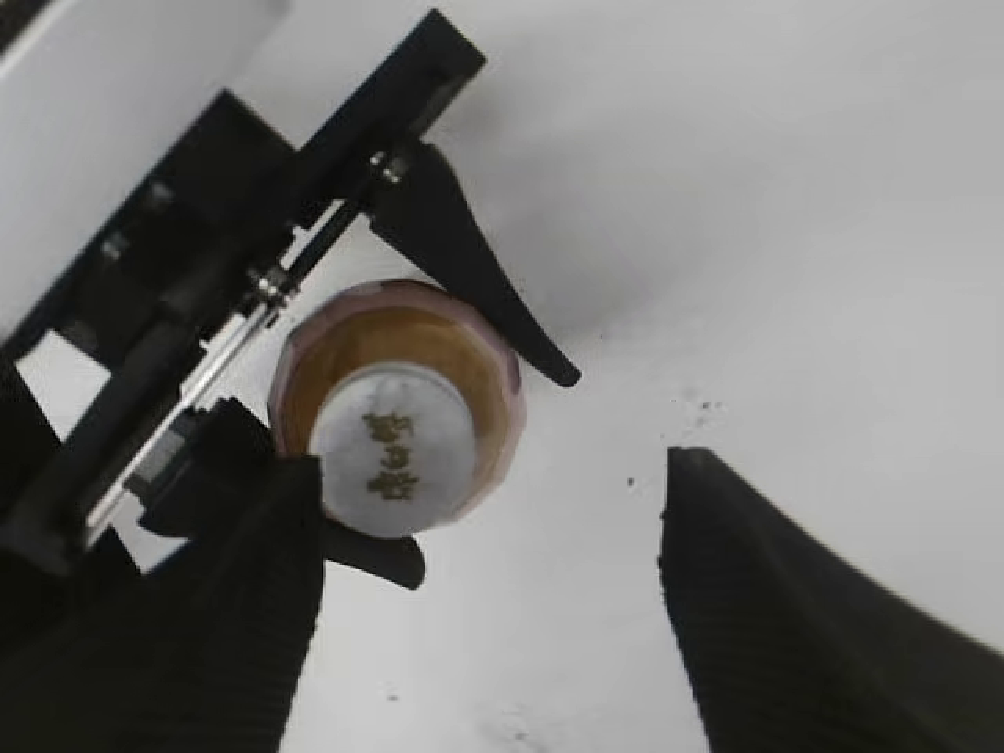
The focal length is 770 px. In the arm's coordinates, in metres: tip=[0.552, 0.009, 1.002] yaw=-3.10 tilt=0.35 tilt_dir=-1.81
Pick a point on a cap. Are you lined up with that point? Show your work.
Cap: at (396, 451)
Going straight down, the gripper lands at: (473, 446)
Offset right in the picture ≈ -0.017 m
Offset up in the picture ≈ 0.009 m
Picture right, in the arm's axes = (cos(yaw), sin(yaw)) = (cos(-3.10), sin(-3.10)) = (-0.999, -0.042)
Picture up, in the arm's axes = (-sin(yaw), cos(yaw)) = (0.042, -0.999)
Move = offset right × picture right + offset up × picture up = -0.017 × (-0.999, -0.042) + 0.009 × (0.042, -0.999) = (0.017, -0.008) m
Target = tip + move = (0.552, 0.009) + (0.017, -0.008) = (0.569, 0.001) m
Distance to move = √(0.017² + (-0.008)²) = 0.019 m
Lined up (within 0.02 m)? 0.019 < 0.02, so yes
